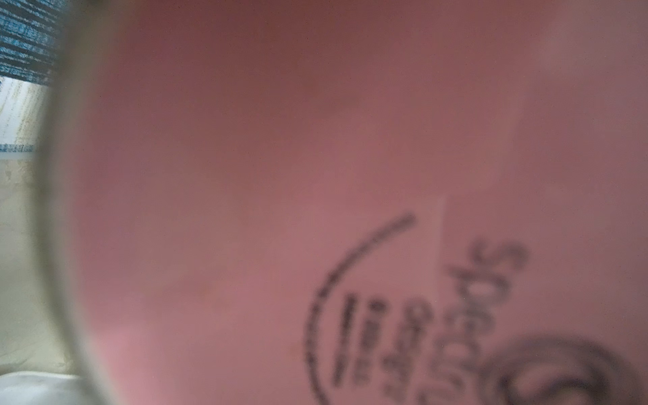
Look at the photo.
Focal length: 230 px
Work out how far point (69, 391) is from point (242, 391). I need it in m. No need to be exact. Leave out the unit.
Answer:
0.31
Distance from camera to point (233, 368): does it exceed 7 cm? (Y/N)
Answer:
N.
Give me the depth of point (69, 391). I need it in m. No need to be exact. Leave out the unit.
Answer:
0.22
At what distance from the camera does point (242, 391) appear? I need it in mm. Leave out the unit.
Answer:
54
